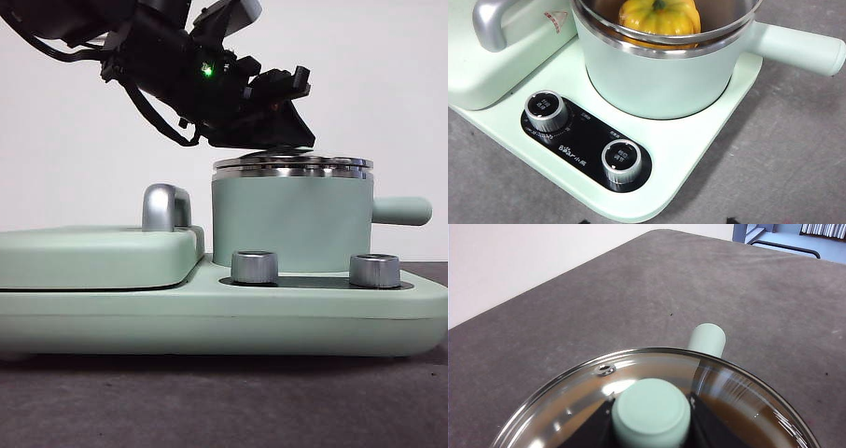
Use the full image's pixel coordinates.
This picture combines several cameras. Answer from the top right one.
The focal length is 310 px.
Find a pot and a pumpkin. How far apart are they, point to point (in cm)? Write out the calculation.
Pot: pixel (658, 80), depth ≈ 24.8 cm
Pumpkin: pixel (661, 14), depth ≈ 29.1 cm
Gap in the image plane ≈ 7.2 cm
Depth gap = 29.1 - 24.8 = 4.3 cm
Total distance = √(gap in the image plane² + depth gap²) = √(7.2² + 4.3²) = 8.4 cm
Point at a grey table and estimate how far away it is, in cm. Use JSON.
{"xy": [802, 170], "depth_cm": 34.0}
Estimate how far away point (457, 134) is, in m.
0.340
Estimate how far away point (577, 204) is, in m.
0.310
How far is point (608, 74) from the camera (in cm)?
26.4
